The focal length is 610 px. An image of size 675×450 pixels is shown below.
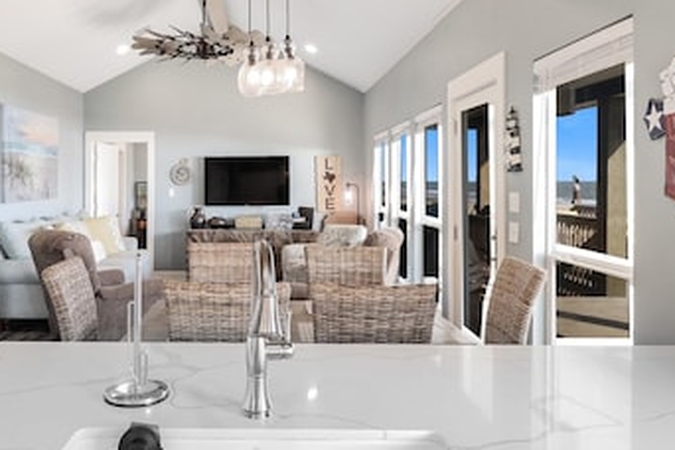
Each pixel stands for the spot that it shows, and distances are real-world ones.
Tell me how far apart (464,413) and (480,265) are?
303cm

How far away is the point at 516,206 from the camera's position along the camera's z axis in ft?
10.8

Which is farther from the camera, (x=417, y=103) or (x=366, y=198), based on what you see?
(x=366, y=198)

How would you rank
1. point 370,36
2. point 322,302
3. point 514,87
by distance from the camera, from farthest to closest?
point 370,36 → point 514,87 → point 322,302

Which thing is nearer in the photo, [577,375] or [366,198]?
[577,375]

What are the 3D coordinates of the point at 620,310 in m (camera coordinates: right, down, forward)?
(1.08, 0.33, 2.54)

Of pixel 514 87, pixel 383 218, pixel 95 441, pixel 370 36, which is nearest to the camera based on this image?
pixel 95 441

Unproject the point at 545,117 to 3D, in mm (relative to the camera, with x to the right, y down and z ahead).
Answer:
(979, -523, 3033)

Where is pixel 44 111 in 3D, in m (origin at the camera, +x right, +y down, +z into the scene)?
(-3.47, -1.35, 6.73)

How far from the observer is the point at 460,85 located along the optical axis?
4197mm

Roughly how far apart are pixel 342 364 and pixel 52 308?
1154mm

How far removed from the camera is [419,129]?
19.4ft

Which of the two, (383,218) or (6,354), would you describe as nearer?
(6,354)

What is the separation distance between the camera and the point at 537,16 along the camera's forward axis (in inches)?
116

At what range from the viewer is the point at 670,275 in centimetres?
205

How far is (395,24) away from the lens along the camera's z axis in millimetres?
5402

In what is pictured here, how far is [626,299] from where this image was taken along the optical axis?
250cm

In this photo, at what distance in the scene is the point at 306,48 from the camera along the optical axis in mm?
7330

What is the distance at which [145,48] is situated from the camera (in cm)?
510

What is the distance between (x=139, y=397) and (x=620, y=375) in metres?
1.06

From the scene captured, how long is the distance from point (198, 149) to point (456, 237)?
5.23 metres

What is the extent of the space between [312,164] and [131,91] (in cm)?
284

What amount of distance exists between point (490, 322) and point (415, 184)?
12.8ft
